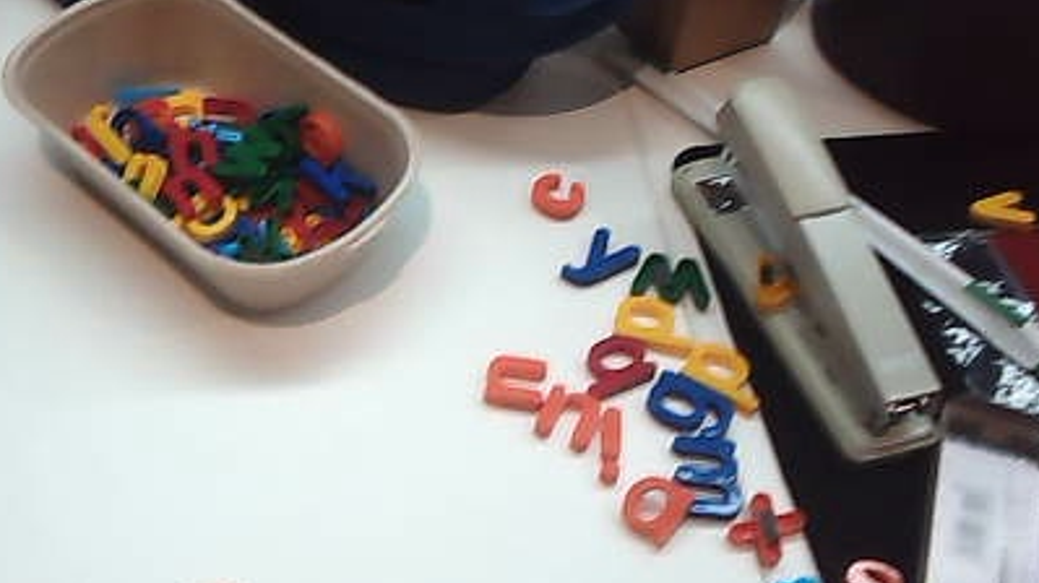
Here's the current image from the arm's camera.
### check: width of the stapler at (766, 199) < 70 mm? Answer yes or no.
Yes.

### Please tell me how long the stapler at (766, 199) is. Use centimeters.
15.2 cm.

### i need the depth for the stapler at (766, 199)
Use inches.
18.7 in.

